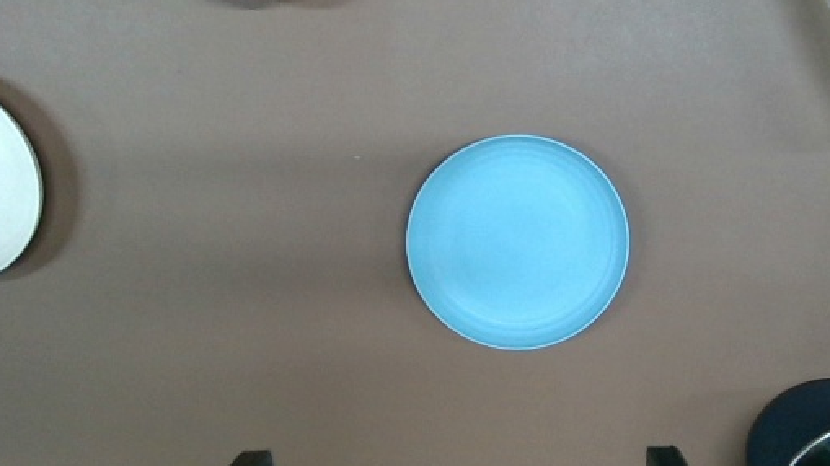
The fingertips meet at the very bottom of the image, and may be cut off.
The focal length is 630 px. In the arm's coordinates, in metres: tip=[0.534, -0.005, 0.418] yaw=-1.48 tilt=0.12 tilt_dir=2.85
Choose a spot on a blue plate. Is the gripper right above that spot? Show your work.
Blue plate: pixel (517, 232)
Going straight down, the gripper lands at: (508, 190)
Offset right in the picture ~ 0.009 m
Offset up in the picture ~ -0.039 m
Picture right, in the arm's axes = (cos(yaw), sin(yaw)) = (cos(-1.48), sin(-1.48)) = (0.091, -0.996)
Picture up, in the arm's axes = (-sin(yaw), cos(yaw)) = (0.996, 0.091)
Move = offset right * picture right + offset up * picture up = 0.009 * (0.091, -0.996) + (-0.039) * (0.996, 0.091) = (-0.038, -0.013) m
Target = tip + move = (0.534, -0.005) + (-0.038, -0.013) = (0.496, -0.018) m
Distance to move = sqrt((-0.038)**2 + (-0.013)**2) = 0.040 m
Lined up (within 0.02 m)? 0.040 >= 0.02, so no
